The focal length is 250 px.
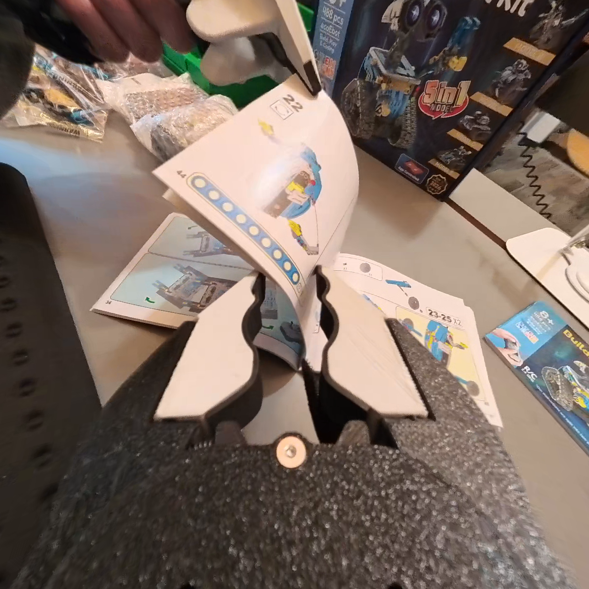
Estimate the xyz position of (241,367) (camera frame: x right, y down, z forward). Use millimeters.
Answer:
(-16, 22, 75)

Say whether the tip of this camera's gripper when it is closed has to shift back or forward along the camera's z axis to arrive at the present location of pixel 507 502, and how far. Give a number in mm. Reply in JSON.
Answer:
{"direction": "back", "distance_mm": 105}

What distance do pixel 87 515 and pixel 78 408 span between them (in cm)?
14.7

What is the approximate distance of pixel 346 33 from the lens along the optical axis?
1.170 feet

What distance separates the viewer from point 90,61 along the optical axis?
17.0 centimetres

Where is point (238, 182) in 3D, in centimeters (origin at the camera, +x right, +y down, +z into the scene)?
(-2.8, -5.6, 12.4)

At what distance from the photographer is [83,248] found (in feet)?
0.74

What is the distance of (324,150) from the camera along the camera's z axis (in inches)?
6.26

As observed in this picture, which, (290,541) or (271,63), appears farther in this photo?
(271,63)

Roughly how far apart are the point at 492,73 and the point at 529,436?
383mm

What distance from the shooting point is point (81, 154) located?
11.38 inches

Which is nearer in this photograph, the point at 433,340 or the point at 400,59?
the point at 433,340

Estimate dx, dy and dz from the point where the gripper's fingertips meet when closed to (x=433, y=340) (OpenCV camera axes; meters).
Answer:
(0.140, 0.061, 0.096)

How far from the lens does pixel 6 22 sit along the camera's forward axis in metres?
0.16

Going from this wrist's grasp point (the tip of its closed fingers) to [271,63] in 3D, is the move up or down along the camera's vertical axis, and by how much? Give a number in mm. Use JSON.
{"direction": "up", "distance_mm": 142}

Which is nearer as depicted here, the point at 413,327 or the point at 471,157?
the point at 413,327

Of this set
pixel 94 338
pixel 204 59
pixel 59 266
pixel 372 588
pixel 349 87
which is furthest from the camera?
pixel 349 87

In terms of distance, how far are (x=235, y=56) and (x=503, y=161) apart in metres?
3.08

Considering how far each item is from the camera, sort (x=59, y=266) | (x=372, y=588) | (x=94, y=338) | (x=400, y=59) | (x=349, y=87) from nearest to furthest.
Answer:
1. (x=372, y=588)
2. (x=94, y=338)
3. (x=59, y=266)
4. (x=400, y=59)
5. (x=349, y=87)

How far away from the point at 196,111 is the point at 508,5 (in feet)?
1.13

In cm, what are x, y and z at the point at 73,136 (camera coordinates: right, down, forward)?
(-27.1, -19.4, 30.3)

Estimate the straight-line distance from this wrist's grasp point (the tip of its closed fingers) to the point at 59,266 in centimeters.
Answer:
21.0

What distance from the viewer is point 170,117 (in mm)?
285

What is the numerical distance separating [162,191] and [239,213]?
0.22m

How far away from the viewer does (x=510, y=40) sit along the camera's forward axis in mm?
260

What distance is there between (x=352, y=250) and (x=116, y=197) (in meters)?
0.27

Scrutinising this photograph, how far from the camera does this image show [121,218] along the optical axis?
25.2 centimetres
